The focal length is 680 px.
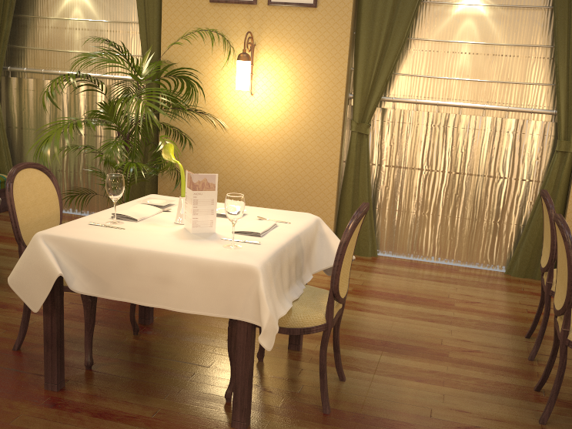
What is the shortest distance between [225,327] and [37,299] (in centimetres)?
137

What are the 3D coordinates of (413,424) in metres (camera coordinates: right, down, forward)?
(0.57, 0.95, 3.04)

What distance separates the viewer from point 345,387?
3.37 m

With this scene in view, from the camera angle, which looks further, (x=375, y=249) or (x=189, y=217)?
(x=375, y=249)

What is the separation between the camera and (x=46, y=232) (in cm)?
295

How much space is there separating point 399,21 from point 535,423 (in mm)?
3402

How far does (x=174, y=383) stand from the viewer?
3280 millimetres

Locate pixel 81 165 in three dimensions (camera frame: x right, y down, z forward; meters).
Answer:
(-1.96, -0.46, 6.61)

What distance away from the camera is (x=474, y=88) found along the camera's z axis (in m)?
5.57

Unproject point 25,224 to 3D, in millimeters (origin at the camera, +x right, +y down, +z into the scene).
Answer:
(-1311, 51, 3444)

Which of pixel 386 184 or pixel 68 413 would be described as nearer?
pixel 68 413

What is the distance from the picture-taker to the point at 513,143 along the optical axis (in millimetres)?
5528

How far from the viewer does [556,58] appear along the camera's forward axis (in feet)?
17.1

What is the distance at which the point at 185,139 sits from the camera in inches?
230

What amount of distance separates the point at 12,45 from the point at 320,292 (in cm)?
481

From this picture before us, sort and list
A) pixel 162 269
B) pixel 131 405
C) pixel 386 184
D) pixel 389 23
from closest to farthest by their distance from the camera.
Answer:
pixel 162 269
pixel 131 405
pixel 389 23
pixel 386 184

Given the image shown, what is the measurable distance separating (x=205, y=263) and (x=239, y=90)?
3.36 m

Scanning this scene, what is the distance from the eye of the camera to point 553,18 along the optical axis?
532cm

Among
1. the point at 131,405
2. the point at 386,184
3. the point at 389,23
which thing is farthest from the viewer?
the point at 386,184

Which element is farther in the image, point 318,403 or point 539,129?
point 539,129

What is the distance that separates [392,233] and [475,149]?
99 cm

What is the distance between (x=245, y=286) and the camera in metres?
2.73

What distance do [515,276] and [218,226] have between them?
125 inches
